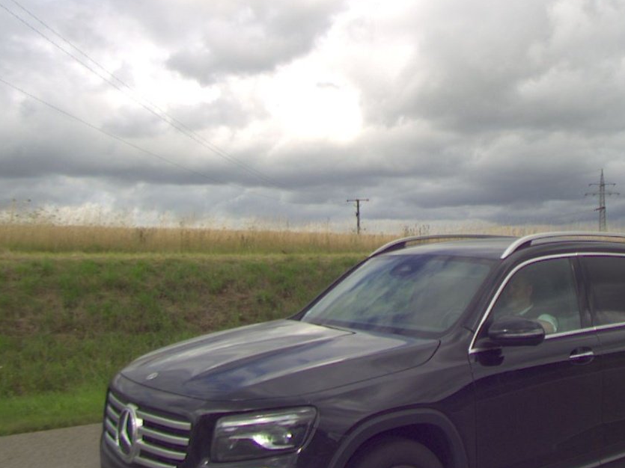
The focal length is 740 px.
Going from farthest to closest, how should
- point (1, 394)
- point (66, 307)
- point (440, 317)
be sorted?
point (66, 307)
point (1, 394)
point (440, 317)

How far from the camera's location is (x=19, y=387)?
9084 mm

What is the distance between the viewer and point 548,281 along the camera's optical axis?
410 cm

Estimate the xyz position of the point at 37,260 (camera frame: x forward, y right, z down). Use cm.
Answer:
(1133, -398, 39)

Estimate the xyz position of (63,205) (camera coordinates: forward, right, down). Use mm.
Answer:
(15474, -4926, -532)

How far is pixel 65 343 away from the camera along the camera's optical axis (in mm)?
10018

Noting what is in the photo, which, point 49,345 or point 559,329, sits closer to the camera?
point 559,329

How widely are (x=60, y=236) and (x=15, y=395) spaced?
208 inches

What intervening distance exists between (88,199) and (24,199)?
1.27 meters

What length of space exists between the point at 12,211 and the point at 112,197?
199 cm

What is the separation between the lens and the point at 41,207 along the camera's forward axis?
15556 millimetres

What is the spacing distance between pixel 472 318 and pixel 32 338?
21.1ft

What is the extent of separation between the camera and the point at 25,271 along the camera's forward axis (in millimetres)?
10978

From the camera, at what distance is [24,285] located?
10.6 meters

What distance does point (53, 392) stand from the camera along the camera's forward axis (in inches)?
357

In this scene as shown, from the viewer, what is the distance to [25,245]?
13105 mm

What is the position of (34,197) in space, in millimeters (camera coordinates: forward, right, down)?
(16838, -5965, -736)

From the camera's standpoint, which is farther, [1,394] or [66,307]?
[66,307]

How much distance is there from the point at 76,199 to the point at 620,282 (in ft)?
43.7

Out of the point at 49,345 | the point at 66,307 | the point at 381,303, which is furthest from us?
the point at 66,307

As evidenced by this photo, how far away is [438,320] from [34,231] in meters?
10.3

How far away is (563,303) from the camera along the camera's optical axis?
3.99m

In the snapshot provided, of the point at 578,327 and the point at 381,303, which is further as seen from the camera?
the point at 381,303
